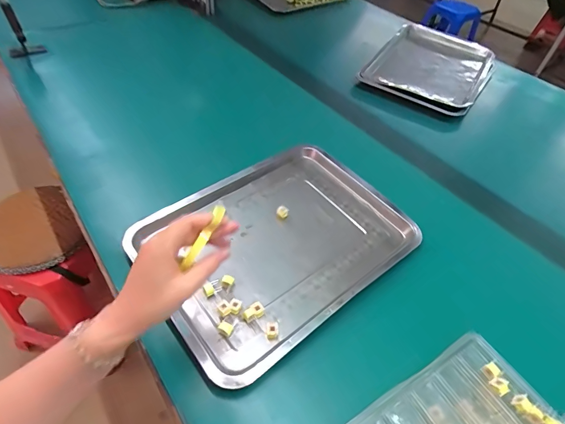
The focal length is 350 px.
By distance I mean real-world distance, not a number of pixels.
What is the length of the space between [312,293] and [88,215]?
1.224 feet

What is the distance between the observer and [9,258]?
37.79 inches

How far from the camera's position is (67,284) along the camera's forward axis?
829 mm

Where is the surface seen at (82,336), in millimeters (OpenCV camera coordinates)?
(-183, 114, 317)

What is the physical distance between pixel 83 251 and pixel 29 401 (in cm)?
59.7

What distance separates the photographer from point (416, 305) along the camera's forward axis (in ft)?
3.075

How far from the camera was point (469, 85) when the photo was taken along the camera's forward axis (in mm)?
895

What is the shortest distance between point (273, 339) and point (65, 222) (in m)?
0.676

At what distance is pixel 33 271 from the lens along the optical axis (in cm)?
78.9

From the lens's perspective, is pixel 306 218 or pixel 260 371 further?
pixel 306 218

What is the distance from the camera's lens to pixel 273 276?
50.4cm

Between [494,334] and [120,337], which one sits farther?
[494,334]

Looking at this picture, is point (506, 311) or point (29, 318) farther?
point (29, 318)

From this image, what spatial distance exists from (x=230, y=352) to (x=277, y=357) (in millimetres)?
60

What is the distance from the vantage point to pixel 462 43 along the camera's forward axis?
1001mm

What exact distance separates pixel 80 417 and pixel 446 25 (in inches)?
98.83

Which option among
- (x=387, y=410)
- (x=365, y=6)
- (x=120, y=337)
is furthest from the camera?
(x=365, y=6)

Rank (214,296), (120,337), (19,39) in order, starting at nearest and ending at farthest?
(120,337) → (214,296) → (19,39)

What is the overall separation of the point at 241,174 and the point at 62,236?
0.558 m

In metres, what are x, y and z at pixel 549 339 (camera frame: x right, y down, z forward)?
(0.619, 0.296, 0.805)

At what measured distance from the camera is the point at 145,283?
0.329 meters

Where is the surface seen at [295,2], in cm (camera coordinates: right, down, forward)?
(4.6, -72.1, 119.5)

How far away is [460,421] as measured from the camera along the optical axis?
1.222ft
